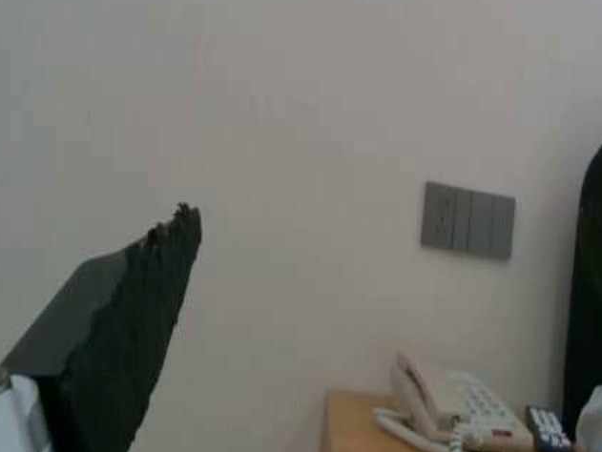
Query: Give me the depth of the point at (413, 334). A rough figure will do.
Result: 0.82 m
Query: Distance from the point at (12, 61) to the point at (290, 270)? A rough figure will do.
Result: 0.54 m
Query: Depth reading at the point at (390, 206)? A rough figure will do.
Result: 0.83 m
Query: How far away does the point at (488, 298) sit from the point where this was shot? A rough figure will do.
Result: 0.82 m
